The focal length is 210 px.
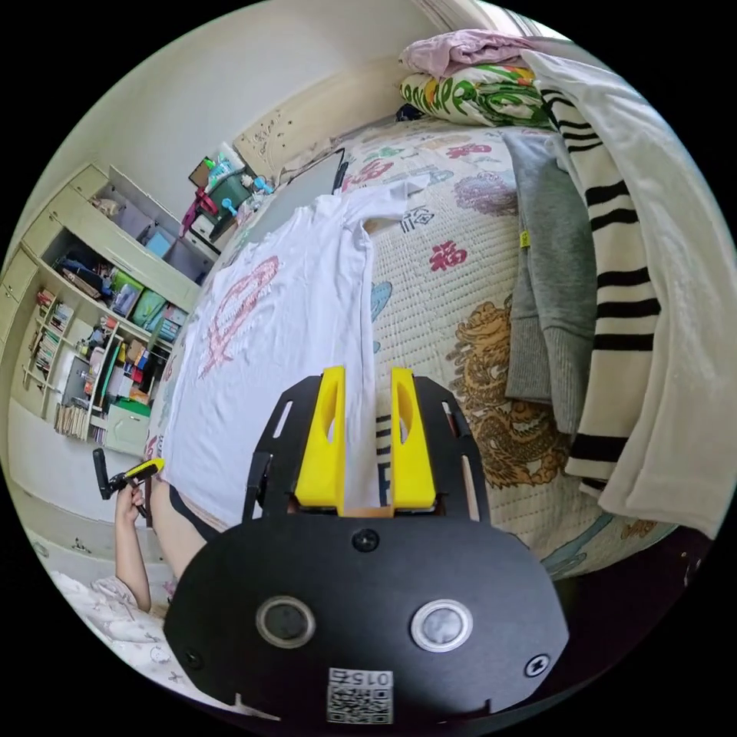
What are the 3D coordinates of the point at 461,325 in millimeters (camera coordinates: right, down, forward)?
(103, -53, 215)

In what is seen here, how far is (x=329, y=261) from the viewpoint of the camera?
354mm

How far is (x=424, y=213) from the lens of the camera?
1.029 ft

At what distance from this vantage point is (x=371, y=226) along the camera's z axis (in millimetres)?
363

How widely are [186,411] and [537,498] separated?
0.686 metres

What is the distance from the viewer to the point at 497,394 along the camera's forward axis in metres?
0.177

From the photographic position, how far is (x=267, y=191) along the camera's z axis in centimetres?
132.5

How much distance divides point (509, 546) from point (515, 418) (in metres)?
0.158

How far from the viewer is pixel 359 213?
39.9 cm

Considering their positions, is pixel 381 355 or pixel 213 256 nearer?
pixel 381 355

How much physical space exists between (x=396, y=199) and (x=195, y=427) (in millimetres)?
662

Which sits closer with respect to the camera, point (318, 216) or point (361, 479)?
point (361, 479)

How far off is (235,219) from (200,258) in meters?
1.532

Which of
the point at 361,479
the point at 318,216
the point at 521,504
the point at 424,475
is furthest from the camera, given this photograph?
the point at 318,216

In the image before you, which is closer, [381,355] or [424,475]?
[424,475]

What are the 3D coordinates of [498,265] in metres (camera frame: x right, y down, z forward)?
(0.164, -0.135, 0.215)

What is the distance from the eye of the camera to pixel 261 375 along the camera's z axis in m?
0.322

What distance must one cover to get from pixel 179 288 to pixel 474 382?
3372 millimetres

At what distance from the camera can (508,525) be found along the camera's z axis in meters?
0.136

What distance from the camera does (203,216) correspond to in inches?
60.34

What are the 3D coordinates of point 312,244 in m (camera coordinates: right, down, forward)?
(-0.115, -0.283, 0.409)

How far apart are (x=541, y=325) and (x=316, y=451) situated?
6.95 inches

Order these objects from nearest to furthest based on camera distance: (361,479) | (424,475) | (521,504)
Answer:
(424,475) → (521,504) → (361,479)
